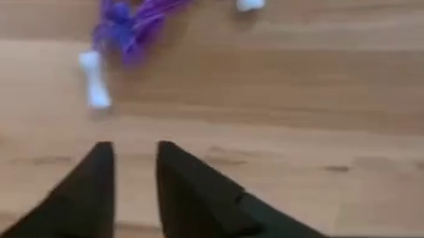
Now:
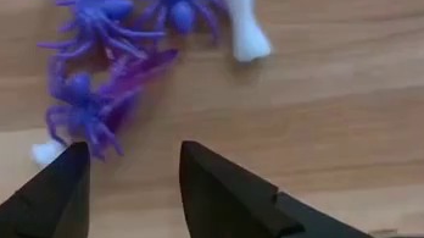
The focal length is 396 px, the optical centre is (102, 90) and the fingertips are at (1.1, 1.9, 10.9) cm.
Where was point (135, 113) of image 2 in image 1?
[157, 36]
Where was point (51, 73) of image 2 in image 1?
[102, 0]
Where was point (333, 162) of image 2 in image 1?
[303, 103]
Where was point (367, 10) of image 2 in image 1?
out of view
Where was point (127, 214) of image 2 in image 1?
[142, 118]
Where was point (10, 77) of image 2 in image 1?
out of view
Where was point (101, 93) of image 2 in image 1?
[135, 18]
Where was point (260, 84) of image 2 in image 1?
[254, 30]
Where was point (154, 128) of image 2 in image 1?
[170, 53]
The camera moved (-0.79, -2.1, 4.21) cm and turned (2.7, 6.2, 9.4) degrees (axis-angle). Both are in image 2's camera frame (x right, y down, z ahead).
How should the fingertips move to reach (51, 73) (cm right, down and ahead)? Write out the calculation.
Match in image 1: (102, 0)
Lens distortion: small
Corrected for the turn = (102, 0) rotated by (-2.7, -6.2, -9.4) degrees = (46, 23)
Parallax in y = 23 - 73 = -50 px
Pixels from centre = 23 - 90 = -67 px
Depth = (focal length × move down - pixels from centre × move ahead) / parallax = (396 × (-2.1) - (-67) × 4.21) / (-50) = (-831.6 - (-282.07)) / (-50) = -549.53 / (-50) = 11.0 cm
Right of the camera = (x - centre x) × depth / focal length = (51 - 102) × 11.0 / 396 = -1.4 cm
Down from the camera = (y - centre y) × depth / focal length = (73 - 90) × 11.0 / 396 = -0.5 cm
From the fingertips = (right, down, depth) - fingertips = (-1.4, -0.5, 11.0) - (1.1, 1.9, 10.9) = (-2.5, -2.4, 0.1) cm
Would the fingertips close on that exact spot? no
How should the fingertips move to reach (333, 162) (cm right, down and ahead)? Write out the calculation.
Match in image 1: (303, 103)
Lens distortion: small
Corrected for the turn = (303, 103) rotated by (-2.7, -6.2, -9.4) degrees = (253, 92)
Parallax in x = 253 - 333 = -80 px
Pixels from centre = 253 - 102 = 151 px
Depth = (focal length × move right - pixels from centre × move ahead) / parallax = (396 × (-0.79) - 151 × 4.21) / (-80) = (-312.84 - 635.71) / (-80) = -948.55 / (-80) = 11.9 cm
Right of the camera = (x - centre x) × depth / focal length = (333 - 102) × 11.9 / 396 = 6.9 cm
Down from the camera = (y - centre y) × depth / focal length = (162 - 90) × 11.9 / 396 = 2.2 cm
From the fingertips = (right, down, depth) - fingertips = (6.9, 2.2, 11.9) - (1.1, 1.9, 10.9) = (5.8, 0.3, 1.0) cm
Would the fingertips close on that exact spot? no
